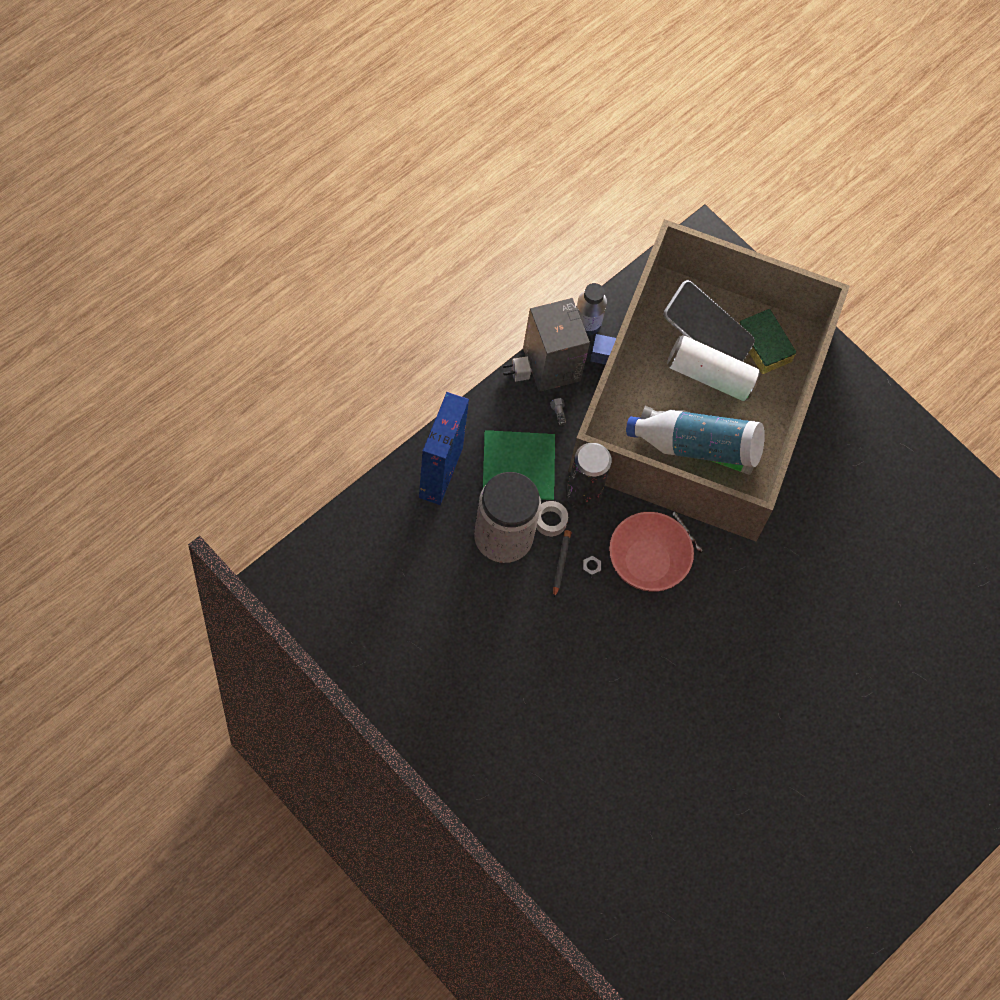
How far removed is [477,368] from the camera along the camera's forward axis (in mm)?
3773

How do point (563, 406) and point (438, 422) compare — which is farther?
point (563, 406)

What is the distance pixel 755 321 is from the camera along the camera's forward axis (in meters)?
2.929

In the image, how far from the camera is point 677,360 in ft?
9.295

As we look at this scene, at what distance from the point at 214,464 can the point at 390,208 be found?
2.214 feet

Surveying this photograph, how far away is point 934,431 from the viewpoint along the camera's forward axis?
9.563 ft

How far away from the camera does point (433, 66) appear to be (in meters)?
4.053

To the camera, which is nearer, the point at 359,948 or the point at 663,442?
the point at 663,442

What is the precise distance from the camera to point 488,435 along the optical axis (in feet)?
9.359

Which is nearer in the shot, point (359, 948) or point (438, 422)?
point (438, 422)

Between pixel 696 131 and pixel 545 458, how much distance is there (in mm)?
1437

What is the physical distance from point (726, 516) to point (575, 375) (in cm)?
32.1

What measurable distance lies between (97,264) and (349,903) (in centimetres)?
138.7

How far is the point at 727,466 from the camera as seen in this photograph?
283.9cm

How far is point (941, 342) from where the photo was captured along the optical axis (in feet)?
12.704

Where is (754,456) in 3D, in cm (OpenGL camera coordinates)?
(36.8, 6.3, -273.2)

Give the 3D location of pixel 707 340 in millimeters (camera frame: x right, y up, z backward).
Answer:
(315, 242, -2873)
